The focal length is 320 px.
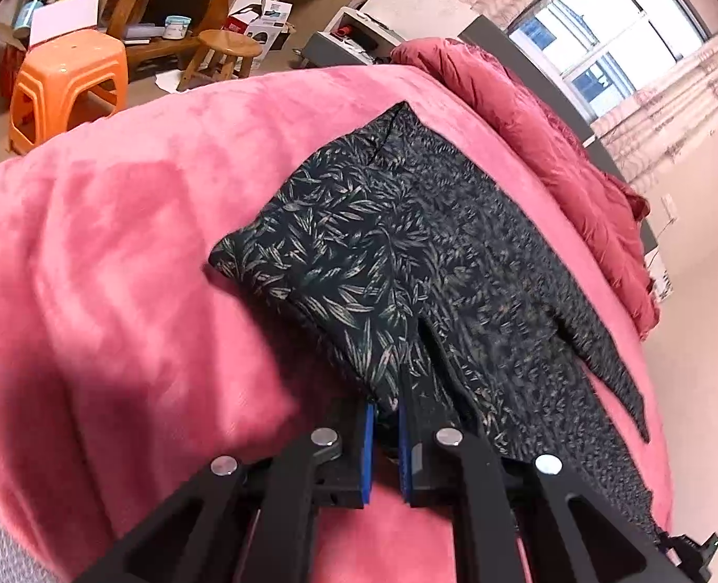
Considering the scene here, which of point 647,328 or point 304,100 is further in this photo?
point 647,328

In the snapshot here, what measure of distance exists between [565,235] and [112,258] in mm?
908

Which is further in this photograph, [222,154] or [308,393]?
[222,154]

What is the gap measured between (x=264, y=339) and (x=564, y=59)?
216.0cm

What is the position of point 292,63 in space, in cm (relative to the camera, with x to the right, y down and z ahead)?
(-37.7, -122.2, 138.8)

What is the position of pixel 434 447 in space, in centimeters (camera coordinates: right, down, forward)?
(1.8, 3.9, 7.2)

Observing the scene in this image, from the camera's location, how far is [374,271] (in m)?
0.14

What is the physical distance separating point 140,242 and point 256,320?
6.4cm

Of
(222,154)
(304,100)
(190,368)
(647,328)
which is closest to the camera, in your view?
(190,368)

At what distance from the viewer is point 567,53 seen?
1.19m

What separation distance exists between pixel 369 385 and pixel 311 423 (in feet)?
0.12

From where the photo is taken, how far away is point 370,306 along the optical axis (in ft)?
0.41

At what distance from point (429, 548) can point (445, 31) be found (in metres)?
1.92

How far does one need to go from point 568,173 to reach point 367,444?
1.24 m

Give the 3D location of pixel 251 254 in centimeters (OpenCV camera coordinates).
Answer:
(-4.2, -1.5, 12.0)

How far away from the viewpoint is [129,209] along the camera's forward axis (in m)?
0.12

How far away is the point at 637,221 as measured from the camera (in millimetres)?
1281

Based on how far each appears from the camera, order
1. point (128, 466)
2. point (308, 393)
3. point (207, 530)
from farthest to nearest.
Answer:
point (308, 393), point (128, 466), point (207, 530)

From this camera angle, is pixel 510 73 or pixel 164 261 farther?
pixel 510 73

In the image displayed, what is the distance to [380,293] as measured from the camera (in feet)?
0.43

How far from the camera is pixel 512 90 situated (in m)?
0.87

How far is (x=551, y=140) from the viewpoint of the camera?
936 mm

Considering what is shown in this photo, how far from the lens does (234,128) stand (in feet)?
0.63
